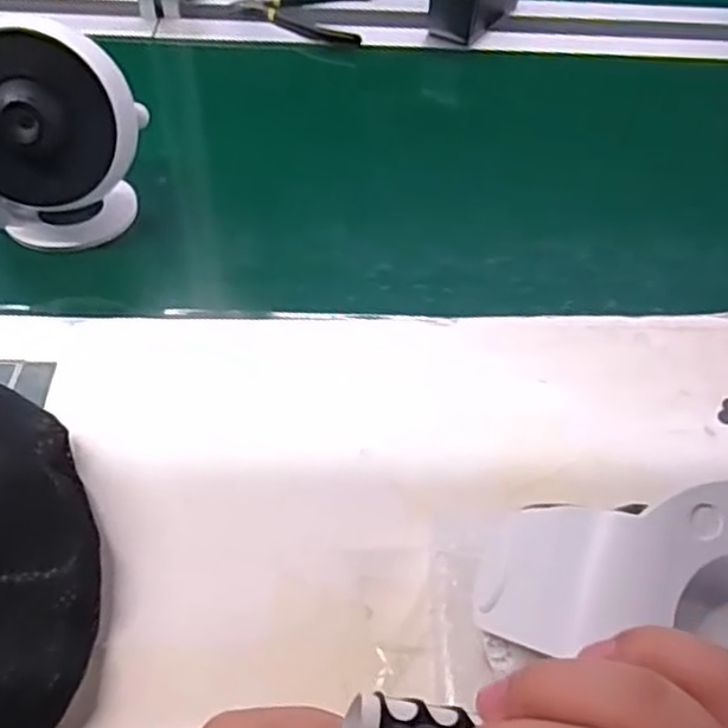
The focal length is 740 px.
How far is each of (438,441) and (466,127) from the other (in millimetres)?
507

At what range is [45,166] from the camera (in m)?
0.512

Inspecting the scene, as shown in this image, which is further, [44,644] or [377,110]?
[377,110]

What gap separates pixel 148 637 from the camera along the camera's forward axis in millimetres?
341

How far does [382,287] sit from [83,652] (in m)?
0.313

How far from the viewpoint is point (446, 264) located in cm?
54.1

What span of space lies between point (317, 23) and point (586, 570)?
727 millimetres

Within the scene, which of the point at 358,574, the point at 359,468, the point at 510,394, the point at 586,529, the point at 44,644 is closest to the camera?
the point at 586,529

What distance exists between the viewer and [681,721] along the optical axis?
0.155 metres

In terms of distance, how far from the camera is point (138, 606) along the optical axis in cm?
35.0

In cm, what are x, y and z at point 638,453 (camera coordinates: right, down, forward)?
(15.9, 5.3, 42.3)

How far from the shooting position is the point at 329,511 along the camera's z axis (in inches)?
15.29

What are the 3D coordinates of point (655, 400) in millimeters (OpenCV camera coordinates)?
(180, 24, 454)

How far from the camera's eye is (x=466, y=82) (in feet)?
2.648

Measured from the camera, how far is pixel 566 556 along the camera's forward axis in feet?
0.778

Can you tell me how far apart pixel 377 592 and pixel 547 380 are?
180 millimetres

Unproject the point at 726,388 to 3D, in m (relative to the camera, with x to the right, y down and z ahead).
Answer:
(0.229, 0.017, 0.464)

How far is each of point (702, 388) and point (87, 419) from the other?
1.220 feet

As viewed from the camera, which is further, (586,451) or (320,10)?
(320,10)

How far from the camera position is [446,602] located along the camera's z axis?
32.2 centimetres

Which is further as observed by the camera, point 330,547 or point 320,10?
point 320,10

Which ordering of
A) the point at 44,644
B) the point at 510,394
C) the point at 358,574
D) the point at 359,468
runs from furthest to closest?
the point at 510,394 > the point at 359,468 > the point at 358,574 > the point at 44,644

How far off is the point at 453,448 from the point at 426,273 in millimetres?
165
